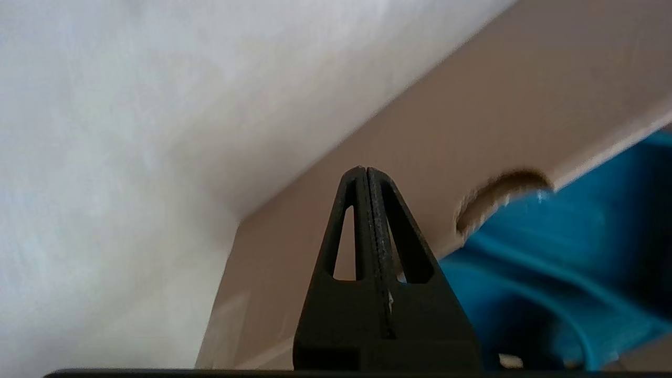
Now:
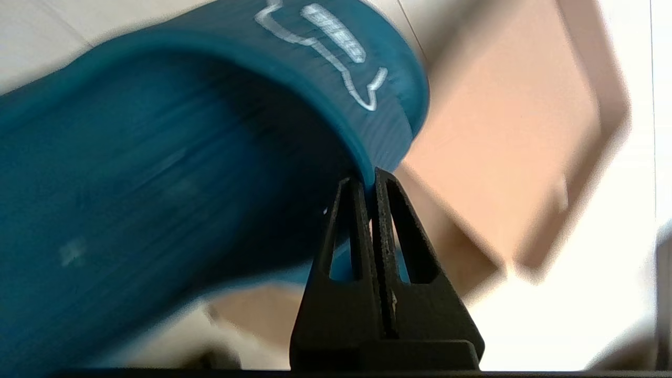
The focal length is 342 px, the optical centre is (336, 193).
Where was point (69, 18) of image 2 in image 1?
out of view
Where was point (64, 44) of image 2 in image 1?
out of view
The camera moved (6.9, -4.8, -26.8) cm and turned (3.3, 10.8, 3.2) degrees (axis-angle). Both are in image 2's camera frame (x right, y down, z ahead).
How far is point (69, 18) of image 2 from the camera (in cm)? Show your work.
Match in image 1: out of view, so can't triangulate
Depth by eye ≈ 36.6 cm
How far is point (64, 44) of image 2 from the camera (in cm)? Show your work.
Match in image 1: out of view, so can't triangulate
Depth by eye ≈ 37.3 cm
